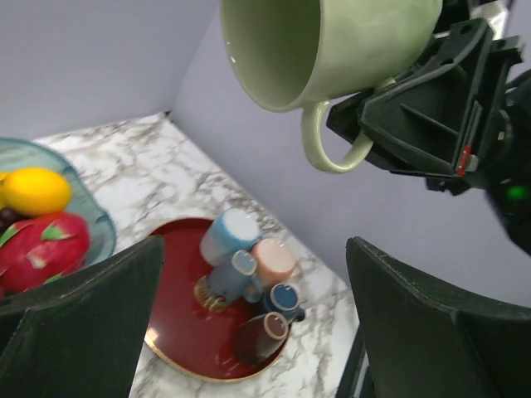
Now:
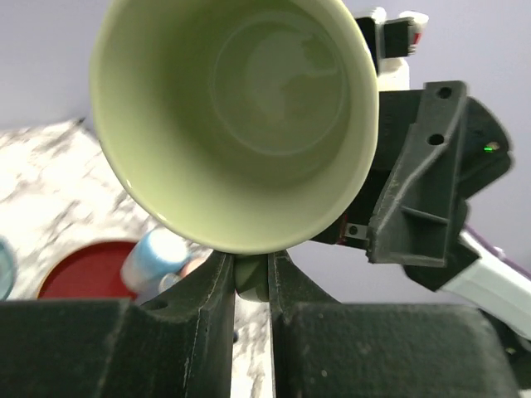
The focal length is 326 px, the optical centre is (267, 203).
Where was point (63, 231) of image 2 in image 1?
[153, 209]
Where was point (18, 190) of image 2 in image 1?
[118, 173]
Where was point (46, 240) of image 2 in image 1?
[139, 215]
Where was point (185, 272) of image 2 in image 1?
[256, 250]
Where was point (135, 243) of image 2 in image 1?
[212, 221]
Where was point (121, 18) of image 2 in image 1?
out of view
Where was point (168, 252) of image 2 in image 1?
[240, 230]
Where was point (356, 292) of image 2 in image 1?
hidden
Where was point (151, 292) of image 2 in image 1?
[225, 265]
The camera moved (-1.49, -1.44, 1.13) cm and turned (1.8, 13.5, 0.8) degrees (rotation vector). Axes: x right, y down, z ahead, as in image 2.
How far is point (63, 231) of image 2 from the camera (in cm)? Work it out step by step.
Same point in image 1: (153, 209)
Lens distortion: small
Corrected for the turn = (153, 209) rotated by (-1.8, -13.5, -0.8) degrees = (57, 223)
Disparity in y = 223 - 231 = -8 px, too small to triangulate
Depth by eye ≈ 54.3 cm
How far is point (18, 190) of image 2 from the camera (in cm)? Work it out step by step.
Same point in image 1: (118, 173)
Lens distortion: small
Corrected for the turn = (118, 173) rotated by (-1.8, -13.5, -0.8) degrees = (12, 182)
Disparity in y = 182 - 190 = -8 px, too small to triangulate
Depth by eye ≈ 54.2 cm
